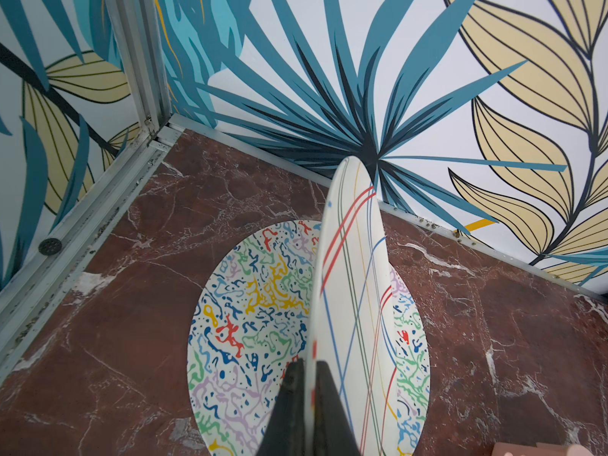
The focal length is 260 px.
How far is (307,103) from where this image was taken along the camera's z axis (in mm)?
322

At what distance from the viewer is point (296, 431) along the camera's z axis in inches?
2.54

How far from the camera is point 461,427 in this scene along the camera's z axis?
0.275 metres

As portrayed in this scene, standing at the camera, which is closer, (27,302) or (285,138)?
(27,302)

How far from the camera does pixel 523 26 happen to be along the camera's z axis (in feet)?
0.728

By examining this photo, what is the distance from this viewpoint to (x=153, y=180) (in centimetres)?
30.0

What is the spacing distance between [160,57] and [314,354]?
1.233 feet

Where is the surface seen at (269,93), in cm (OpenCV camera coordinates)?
(-4.4, -15.9, 32.2)

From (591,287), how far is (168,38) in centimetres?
78.6

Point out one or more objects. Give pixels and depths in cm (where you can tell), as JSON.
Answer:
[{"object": "striped plate", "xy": [352, 300]}, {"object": "table", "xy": [107, 355], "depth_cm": 21.8}, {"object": "spotty plate", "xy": [249, 312], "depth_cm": 26.1}]

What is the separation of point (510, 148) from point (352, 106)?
198 mm

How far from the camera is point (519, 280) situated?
0.406 meters

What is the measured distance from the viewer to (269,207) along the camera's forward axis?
0.331 meters

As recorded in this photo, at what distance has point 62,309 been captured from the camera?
22.3 cm

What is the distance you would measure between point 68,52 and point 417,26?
32.6 centimetres

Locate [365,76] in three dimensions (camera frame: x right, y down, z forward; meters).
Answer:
(0.068, -0.158, 0.282)

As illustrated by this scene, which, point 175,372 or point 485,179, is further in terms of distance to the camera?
point 485,179

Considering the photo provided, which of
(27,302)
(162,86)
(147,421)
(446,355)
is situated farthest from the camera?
(162,86)
